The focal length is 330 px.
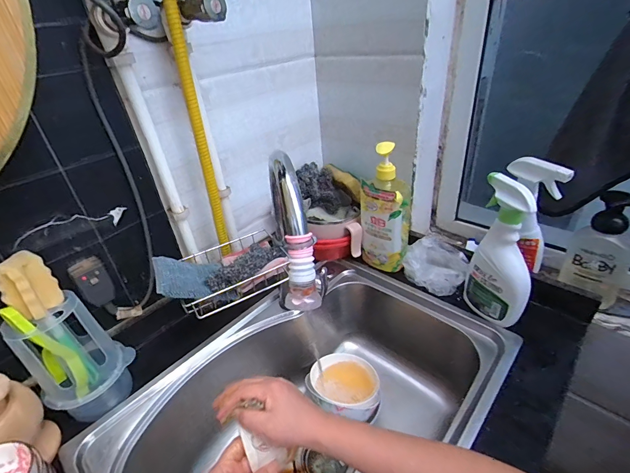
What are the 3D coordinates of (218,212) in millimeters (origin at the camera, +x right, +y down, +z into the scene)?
(-169, -43, 588)

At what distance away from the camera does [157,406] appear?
52.2cm

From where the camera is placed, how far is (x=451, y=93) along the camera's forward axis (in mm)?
660

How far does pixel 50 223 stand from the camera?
465 millimetres

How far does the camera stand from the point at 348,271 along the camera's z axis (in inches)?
28.57

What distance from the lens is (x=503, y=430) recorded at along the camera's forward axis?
1.478 ft

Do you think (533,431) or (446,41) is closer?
(533,431)

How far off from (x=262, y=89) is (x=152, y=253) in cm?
37.0

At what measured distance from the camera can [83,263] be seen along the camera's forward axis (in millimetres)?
488

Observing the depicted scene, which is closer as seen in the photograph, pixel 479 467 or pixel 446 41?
pixel 479 467

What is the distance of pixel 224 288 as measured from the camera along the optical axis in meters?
0.496

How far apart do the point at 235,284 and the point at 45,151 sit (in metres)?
0.304

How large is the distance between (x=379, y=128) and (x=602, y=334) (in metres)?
0.546

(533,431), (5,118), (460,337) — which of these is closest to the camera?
(5,118)

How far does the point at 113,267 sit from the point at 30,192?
157mm

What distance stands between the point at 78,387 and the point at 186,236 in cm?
26.6

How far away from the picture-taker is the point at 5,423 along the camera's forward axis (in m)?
0.401

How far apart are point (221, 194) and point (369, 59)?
38.1 centimetres

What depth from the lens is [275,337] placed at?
0.729 m

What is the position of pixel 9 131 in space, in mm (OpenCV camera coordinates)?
(-308, -106, 337)

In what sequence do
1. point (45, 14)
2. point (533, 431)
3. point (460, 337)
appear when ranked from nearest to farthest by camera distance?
point (45, 14) < point (533, 431) < point (460, 337)

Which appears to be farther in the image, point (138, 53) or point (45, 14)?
point (138, 53)

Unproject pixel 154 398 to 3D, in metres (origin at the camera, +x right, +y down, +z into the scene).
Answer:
(-0.256, 0.259, 0.535)
